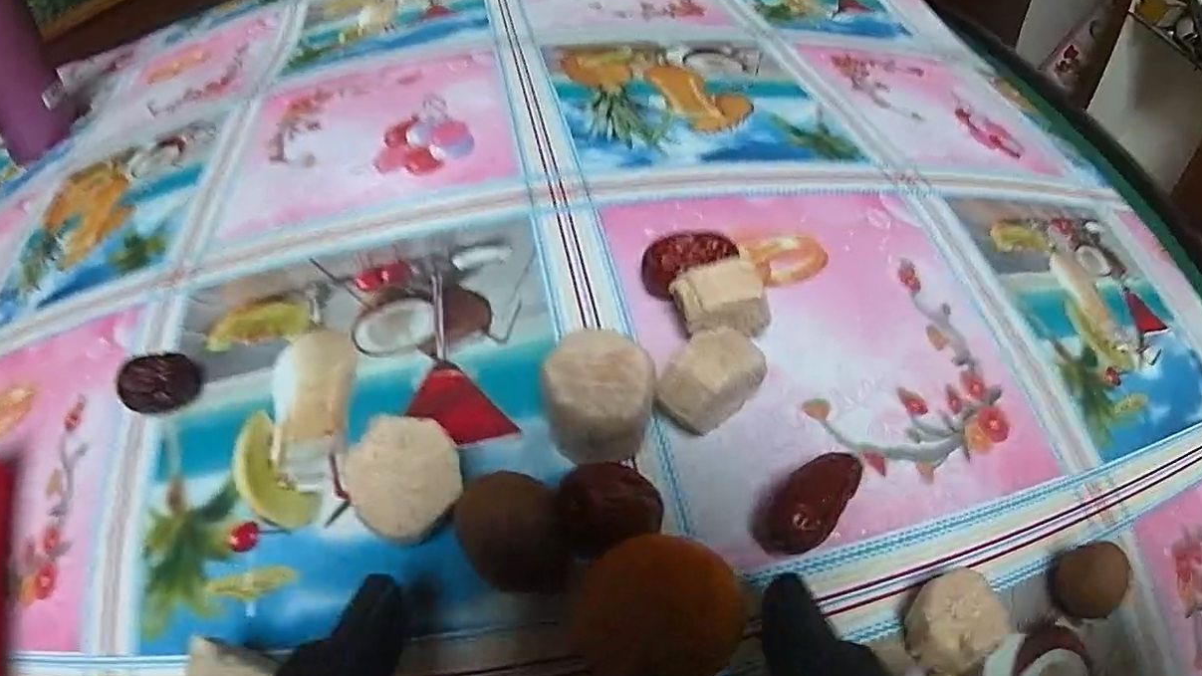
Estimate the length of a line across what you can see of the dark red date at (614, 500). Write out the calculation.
Real span ≈ 2.0 cm
Edge pixels: (558, 522), (653, 486)
Span in the image = sqrt((653 - 558)^2 + (522 - 486)^2) = 102 px
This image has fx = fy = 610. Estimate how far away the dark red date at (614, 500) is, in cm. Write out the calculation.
Distance = focal length * real span / span in the image = 610 * 2.0 / 102 = 12.0 cm
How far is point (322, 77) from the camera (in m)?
0.263
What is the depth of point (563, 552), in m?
0.122
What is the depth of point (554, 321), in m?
0.170
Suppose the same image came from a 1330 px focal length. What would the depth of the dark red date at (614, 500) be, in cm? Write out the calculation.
Distance = focal length * real span / span in the image = 1330 * 2.0 / 102 = 26.1 cm
